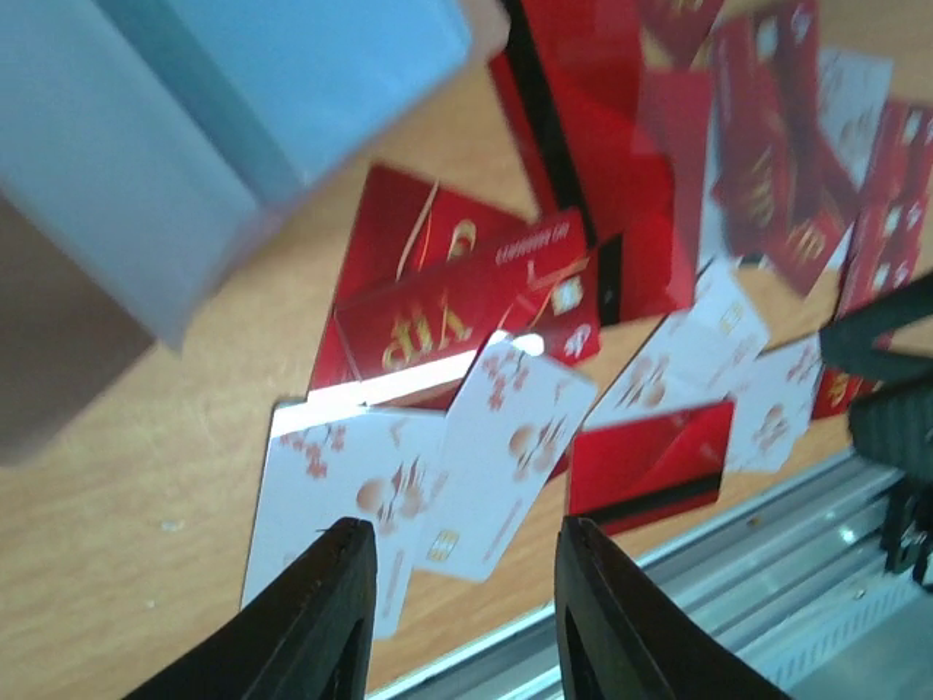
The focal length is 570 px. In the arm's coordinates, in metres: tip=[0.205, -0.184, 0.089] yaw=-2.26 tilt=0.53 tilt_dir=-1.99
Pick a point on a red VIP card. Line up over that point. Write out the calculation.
Red VIP card: at (639, 473)
Spot straight below the gripper: (328, 385)
Gap right in the image ~ 0.127 m
Gap up in the image ~ -0.063 m
Image right, in the arm's axes = (cos(yaw), sin(yaw)) = (cos(-2.26), sin(-2.26)) = (-0.636, -0.772)
Image up, in the arm's axes = (-sin(yaw), cos(yaw)) = (0.772, -0.636)
Move = gap right * image right + gap up * image up = 0.127 * (-0.636, -0.772) + (-0.063) * (0.772, -0.636) = (-0.129, -0.058) m
New position = tip + move = (0.205, -0.184) + (-0.129, -0.058) = (0.076, -0.242) m
Distance to move = sqrt((-0.129)**2 + (-0.058)**2) = 0.141 m
Lined up to begin with (within 0.02 m)? 0.141 >= 0.02, so no
